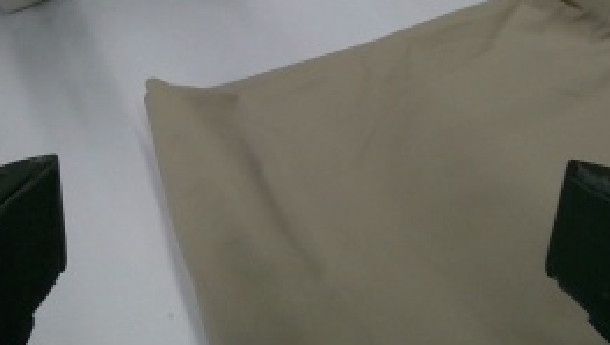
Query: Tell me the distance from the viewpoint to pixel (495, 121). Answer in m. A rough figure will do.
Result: ~0.22 m
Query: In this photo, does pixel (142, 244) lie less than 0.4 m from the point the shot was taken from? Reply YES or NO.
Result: YES
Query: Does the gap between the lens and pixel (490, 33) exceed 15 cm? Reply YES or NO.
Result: YES
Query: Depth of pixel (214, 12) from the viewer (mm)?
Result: ~278 mm
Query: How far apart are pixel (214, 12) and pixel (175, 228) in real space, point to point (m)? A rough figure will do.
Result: ~0.14 m
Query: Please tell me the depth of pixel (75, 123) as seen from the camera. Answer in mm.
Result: ~235 mm
